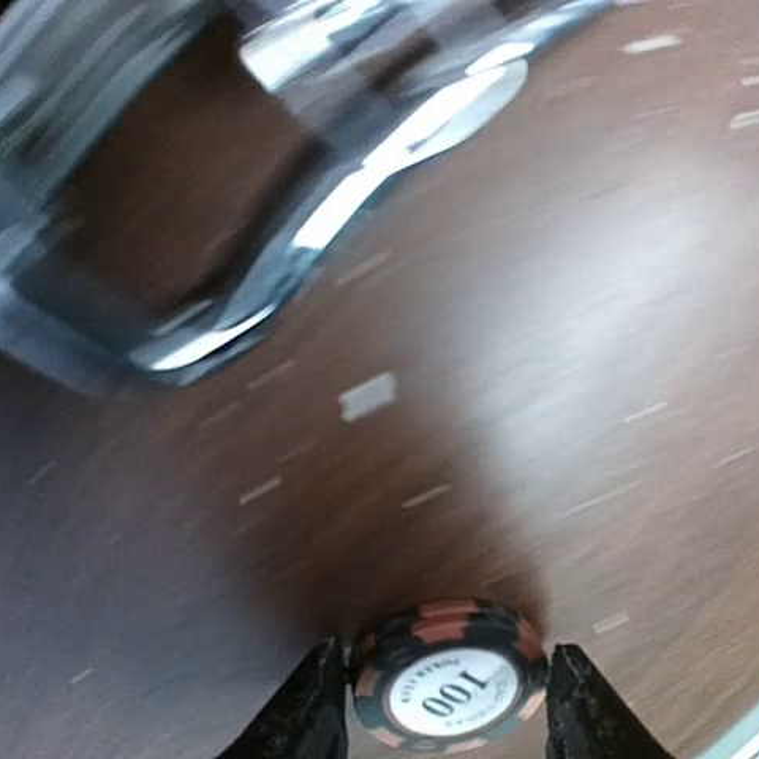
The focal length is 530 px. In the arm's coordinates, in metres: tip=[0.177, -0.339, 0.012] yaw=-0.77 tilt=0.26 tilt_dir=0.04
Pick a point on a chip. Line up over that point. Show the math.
Chip: pixel (449, 675)
Going straight down, the gripper lands at: (446, 671)
Gap right in the picture ≈ 0.000 m
Gap up in the picture ≈ 0.003 m
Picture right, in the arm's axes = (cos(yaw), sin(yaw)) = (cos(-0.77), sin(-0.77)) = (0.718, -0.696)
Picture up, in the arm's axes = (-sin(yaw), cos(yaw)) = (0.696, 0.718)
Move = gap right * picture right + gap up * picture up = 0.000 * (0.718, -0.696) + 0.003 * (0.696, 0.718) = (0.002, 0.002) m
Goal = tip + move = (0.177, -0.339) + (0.002, 0.002) = (0.179, -0.337) m
Distance to move = sqrt(0.002^2 + 0.002^2) = 0.003 m
Lined up before moving (within 0.02 m)? 0.003 < 0.02, so yes
